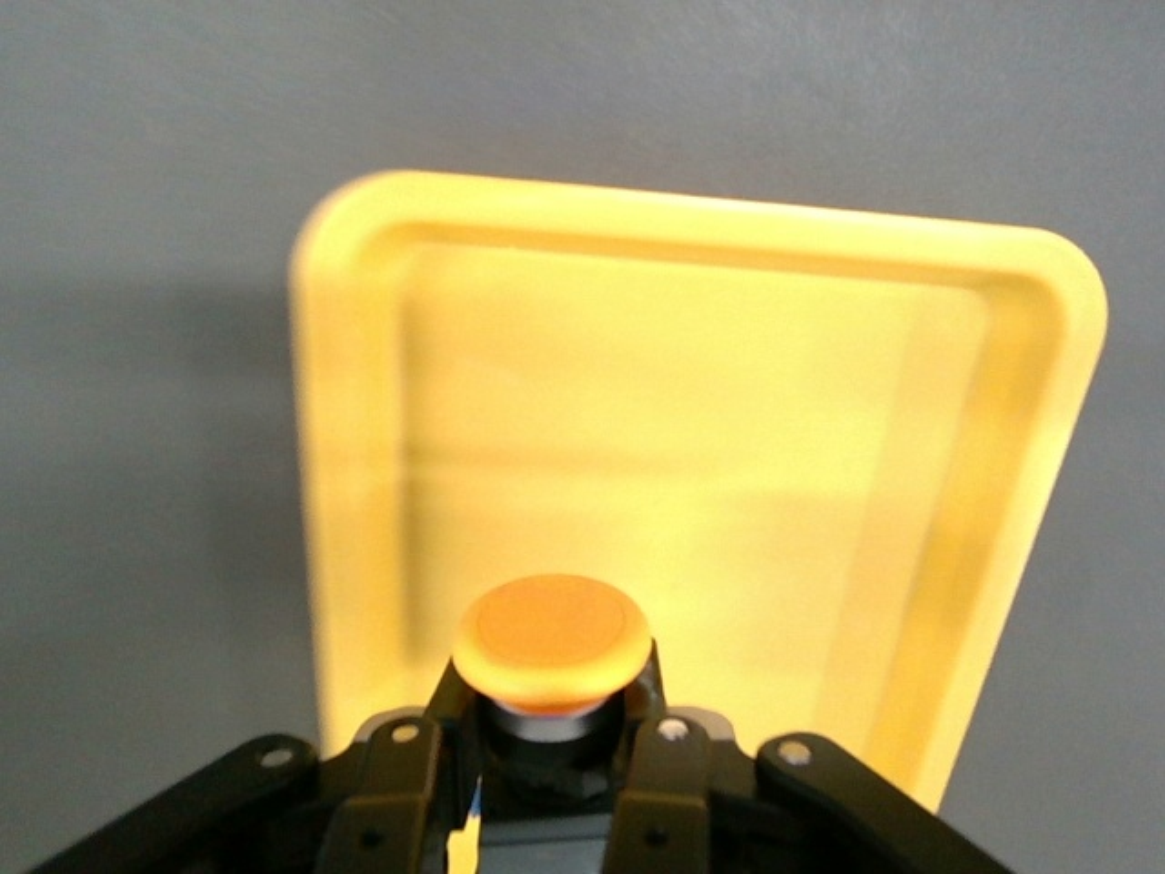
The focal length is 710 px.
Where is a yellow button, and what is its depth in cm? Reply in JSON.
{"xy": [548, 645], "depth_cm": 12.6}
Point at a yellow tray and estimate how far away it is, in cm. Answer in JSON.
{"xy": [787, 423], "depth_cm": 27.4}
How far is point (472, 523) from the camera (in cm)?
28.1
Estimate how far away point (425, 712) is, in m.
0.13
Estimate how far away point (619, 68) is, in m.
0.23
